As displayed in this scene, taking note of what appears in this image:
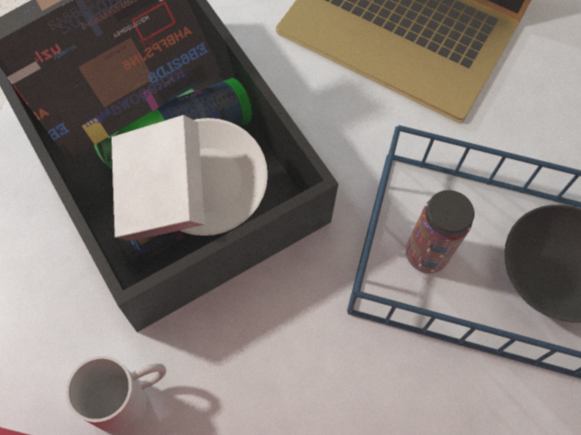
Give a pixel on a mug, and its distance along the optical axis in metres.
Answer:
(109, 391), 0.856 metres

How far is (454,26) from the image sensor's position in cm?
108.8

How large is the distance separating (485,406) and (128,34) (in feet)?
2.06

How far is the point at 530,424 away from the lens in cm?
85.5

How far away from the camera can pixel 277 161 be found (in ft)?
3.26

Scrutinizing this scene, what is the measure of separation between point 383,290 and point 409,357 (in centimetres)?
9.4

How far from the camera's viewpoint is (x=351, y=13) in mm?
1095

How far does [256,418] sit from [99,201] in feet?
1.21

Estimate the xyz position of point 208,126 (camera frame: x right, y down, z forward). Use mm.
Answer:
(-106, -117, 892)

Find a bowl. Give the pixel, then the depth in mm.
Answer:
(549, 261), 939 mm

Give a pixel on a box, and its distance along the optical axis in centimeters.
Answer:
[158, 179], 81.4 centimeters

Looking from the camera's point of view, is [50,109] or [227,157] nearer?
[50,109]

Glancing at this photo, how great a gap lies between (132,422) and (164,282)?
0.581ft

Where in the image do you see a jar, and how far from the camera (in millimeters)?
(439, 231), 810 millimeters

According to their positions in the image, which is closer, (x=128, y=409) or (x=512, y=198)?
(x=128, y=409)

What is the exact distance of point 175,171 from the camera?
2.636 ft

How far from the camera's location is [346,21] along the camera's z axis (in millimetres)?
1088

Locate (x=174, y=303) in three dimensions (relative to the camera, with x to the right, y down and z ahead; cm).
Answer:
(-14.8, 11.0, 87.9)

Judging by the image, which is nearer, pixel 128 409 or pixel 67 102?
pixel 128 409

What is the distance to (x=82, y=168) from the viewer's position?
98.2 cm

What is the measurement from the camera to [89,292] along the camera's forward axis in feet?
2.99
